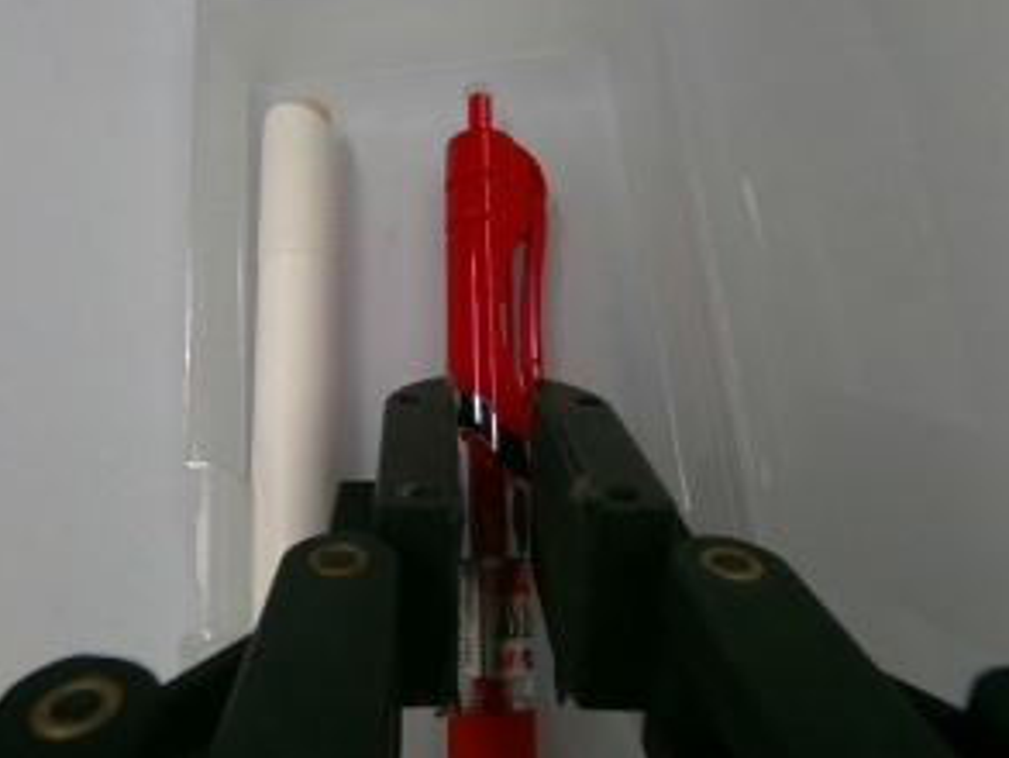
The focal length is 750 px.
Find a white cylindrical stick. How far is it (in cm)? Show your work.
Location: (294, 318)
Edges: (256, 359), (336, 360)
Span in pixels = sqrt((336 - 256)^2 + (360 - 359)^2) = 80 px
Actual span: about 1.2 cm
Distance = focal length * actual span / span in pixels = 750 * 1.2 / 80 = 11.2 cm
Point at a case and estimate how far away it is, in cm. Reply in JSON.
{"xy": [383, 294], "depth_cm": 12.4}
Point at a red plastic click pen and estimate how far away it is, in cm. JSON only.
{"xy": [497, 249], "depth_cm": 9.6}
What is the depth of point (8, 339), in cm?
12.8
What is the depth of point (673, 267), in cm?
12.1
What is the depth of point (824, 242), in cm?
11.9
